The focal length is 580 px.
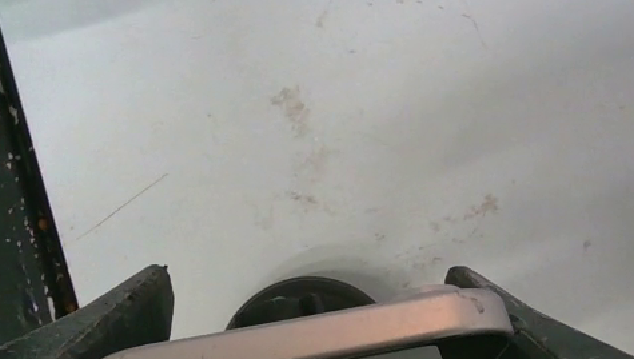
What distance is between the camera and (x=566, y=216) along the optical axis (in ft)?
1.27

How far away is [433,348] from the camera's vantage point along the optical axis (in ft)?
0.32

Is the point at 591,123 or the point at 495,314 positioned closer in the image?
the point at 495,314

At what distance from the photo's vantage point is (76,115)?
368mm

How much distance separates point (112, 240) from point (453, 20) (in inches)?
10.89

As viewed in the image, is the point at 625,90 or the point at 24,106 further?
the point at 625,90

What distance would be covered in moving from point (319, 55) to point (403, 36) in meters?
0.06

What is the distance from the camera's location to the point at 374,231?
1.216ft

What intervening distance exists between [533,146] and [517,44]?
76 millimetres

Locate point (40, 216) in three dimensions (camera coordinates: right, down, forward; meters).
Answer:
(-0.173, 0.024, 0.354)

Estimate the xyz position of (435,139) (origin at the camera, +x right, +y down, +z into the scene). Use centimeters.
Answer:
(8.0, -2.7, 39.2)

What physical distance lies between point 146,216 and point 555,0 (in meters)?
0.33

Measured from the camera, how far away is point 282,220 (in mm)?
366

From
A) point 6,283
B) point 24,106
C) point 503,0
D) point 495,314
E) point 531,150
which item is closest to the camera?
point 495,314

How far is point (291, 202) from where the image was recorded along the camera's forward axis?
1.212 feet

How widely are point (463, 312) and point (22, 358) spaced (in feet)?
0.23

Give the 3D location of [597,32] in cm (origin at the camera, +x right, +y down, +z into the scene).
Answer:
(20.5, -10.7, 42.8)

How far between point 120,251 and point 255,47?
16.1cm

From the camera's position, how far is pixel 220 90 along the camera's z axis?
383mm

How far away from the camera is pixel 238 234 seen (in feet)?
1.18

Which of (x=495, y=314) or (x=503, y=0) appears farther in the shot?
(x=503, y=0)

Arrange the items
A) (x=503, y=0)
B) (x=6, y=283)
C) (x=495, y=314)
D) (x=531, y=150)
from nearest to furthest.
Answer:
(x=495, y=314) → (x=6, y=283) → (x=531, y=150) → (x=503, y=0)

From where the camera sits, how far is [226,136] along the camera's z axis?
37.6 centimetres
